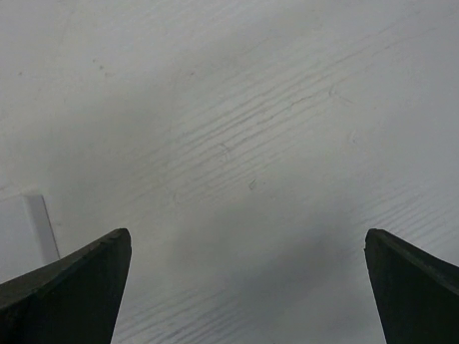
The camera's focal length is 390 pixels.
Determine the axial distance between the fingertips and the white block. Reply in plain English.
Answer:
The along-axis distance from the fingertips to the white block works out to 0.8 inches.
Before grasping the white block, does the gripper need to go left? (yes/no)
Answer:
yes
